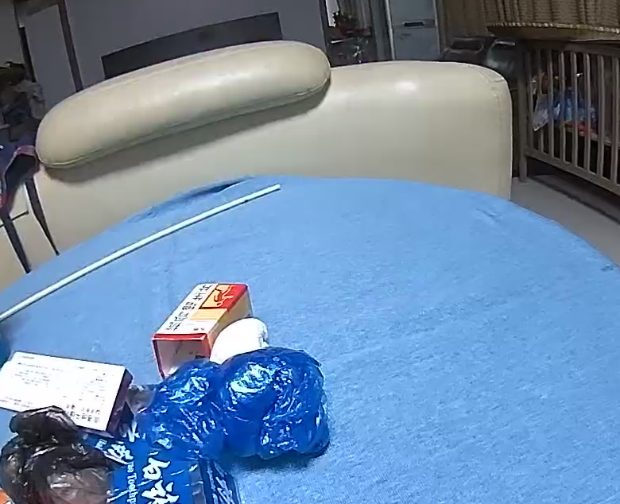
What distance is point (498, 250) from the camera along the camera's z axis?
48.3cm

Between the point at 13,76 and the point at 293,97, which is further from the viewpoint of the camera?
the point at 13,76

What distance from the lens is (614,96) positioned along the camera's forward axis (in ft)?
5.66

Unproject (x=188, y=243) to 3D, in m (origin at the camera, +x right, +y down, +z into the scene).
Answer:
(-0.163, -0.016, 0.652)

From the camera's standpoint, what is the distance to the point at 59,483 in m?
0.22

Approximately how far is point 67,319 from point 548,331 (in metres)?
0.50

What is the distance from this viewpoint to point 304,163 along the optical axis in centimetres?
86.2

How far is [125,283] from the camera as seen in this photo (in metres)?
0.57

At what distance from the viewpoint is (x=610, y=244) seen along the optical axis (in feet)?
5.88

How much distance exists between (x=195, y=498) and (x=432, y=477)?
0.13 meters

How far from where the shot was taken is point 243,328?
33.4 centimetres

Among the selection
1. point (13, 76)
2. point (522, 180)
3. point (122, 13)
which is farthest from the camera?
point (122, 13)

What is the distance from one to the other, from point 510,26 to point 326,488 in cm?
242.6

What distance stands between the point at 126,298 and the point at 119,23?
4508mm

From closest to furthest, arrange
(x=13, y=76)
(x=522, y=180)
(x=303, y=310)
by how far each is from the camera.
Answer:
1. (x=303, y=310)
2. (x=522, y=180)
3. (x=13, y=76)

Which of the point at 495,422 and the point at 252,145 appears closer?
the point at 495,422

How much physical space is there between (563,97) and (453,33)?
91.52 inches

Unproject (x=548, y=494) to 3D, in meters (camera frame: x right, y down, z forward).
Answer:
(0.128, 0.123, 0.214)

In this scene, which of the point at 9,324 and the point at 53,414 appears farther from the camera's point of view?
the point at 9,324

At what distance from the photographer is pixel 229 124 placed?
0.82 m

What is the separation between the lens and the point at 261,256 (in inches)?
22.07

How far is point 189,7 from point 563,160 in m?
3.59

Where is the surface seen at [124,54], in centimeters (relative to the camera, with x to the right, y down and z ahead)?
(-174.3, -196.6, 418.2)
